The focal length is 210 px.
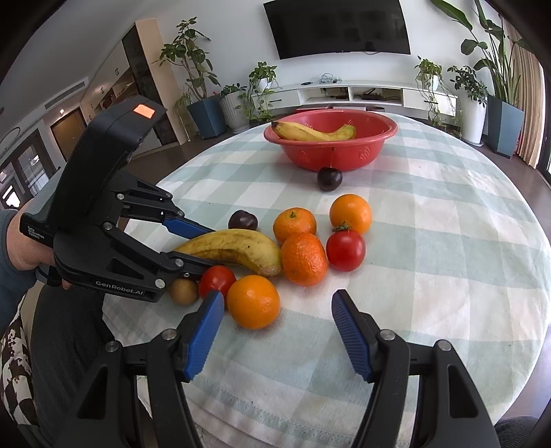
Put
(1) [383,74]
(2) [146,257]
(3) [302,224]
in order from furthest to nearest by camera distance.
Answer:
(1) [383,74], (3) [302,224], (2) [146,257]

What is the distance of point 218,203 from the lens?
274mm

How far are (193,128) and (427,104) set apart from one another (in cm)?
292.6

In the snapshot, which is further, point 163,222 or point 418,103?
point 418,103

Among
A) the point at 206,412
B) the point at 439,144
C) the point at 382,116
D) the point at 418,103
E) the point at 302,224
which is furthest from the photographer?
the point at 418,103

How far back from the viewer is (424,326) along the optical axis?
109 mm

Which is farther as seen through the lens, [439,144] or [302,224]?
[439,144]

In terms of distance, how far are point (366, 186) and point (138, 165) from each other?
3723 millimetres

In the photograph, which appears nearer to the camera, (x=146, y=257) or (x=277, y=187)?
(x=146, y=257)

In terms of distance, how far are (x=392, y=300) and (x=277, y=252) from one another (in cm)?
9.4

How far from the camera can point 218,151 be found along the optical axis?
0.428 metres

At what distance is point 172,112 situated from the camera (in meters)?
2.374

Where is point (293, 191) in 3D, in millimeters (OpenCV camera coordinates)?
(21, -58, 255)

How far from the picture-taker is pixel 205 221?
9.94 inches

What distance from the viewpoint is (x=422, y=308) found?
4.68 inches

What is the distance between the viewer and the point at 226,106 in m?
1.973

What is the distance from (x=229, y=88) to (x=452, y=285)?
2.498 metres

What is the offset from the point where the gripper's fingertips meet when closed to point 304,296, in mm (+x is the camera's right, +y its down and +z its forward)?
(20, 7, 25)

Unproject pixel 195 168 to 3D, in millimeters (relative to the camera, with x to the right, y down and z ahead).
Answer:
(-163, -142, 389)

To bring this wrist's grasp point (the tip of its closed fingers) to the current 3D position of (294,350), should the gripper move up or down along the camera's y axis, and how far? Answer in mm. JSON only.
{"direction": "down", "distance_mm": 36}

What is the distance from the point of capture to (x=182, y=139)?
268.7 cm

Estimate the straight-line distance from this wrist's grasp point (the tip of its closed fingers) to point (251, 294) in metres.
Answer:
0.017

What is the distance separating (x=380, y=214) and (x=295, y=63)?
234.1cm

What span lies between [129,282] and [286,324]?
0.356ft

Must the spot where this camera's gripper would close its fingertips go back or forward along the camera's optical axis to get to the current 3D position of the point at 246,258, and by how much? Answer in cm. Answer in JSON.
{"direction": "forward", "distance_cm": 2.9}

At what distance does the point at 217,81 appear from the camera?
1.904 metres

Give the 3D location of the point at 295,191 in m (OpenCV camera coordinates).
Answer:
(0.023, -0.058, 0.254)
